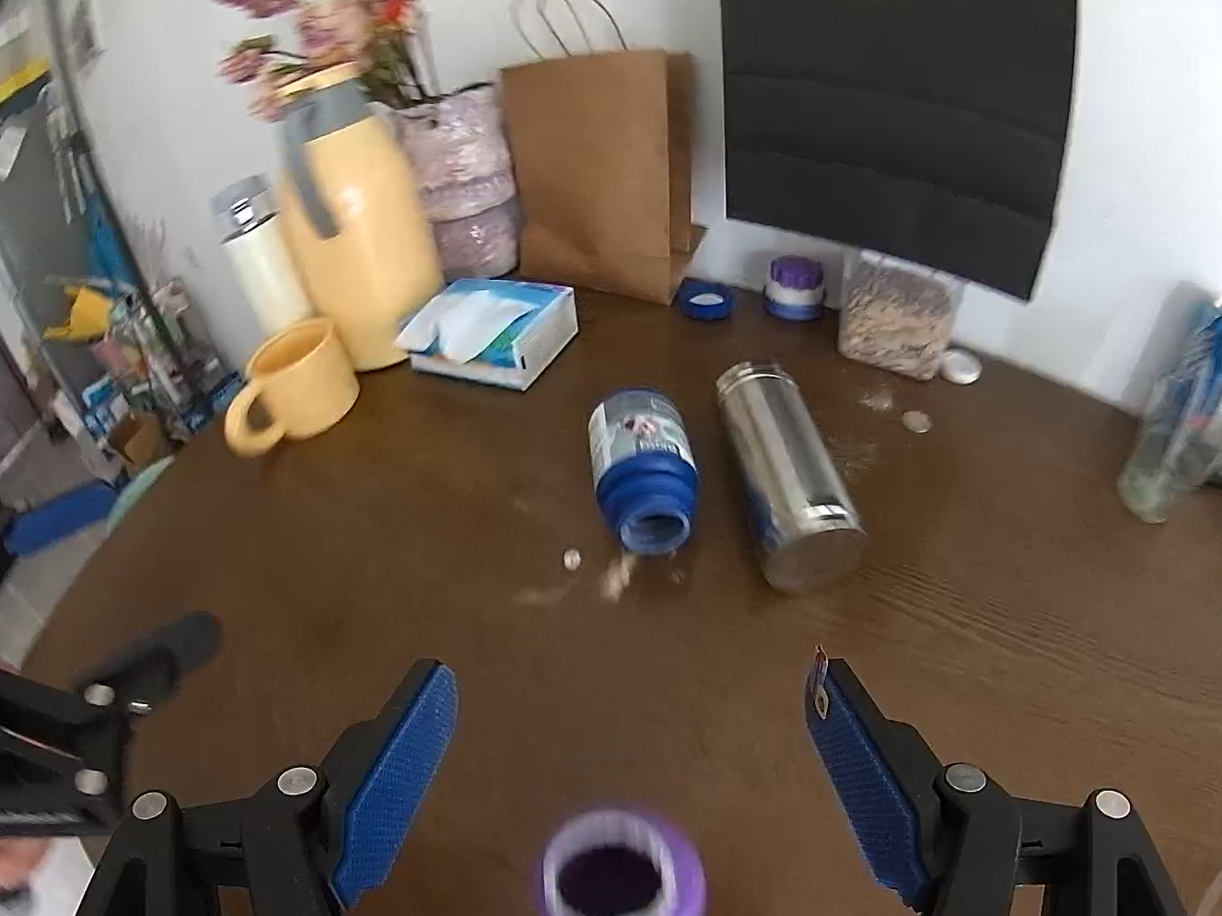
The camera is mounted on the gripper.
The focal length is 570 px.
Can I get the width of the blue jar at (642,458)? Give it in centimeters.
5.9 centimeters.
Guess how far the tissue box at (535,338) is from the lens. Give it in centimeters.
45.6 centimeters.
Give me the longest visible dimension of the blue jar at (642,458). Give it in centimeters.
10.6 centimeters.
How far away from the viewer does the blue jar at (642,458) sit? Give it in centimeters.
32.0 centimeters.
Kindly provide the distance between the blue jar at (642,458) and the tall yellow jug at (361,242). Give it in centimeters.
34.1 centimeters.
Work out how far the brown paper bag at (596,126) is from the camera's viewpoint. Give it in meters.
0.448 meters.
